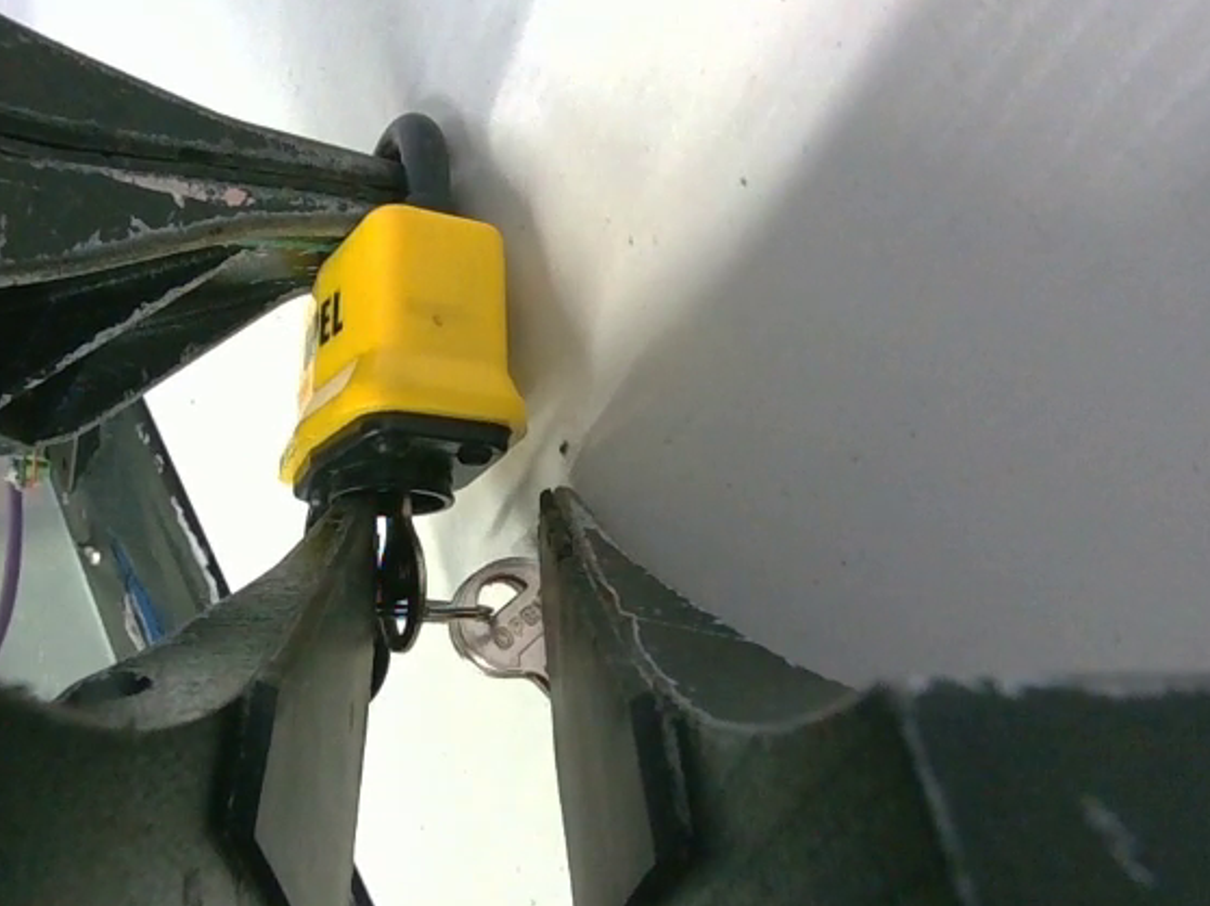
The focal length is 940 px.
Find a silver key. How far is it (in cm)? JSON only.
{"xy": [495, 640], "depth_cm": 15.1}
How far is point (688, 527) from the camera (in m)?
0.13
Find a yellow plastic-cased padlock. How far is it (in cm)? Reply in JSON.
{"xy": [413, 406], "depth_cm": 12.7}
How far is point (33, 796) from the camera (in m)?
0.04
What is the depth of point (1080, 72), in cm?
8.5
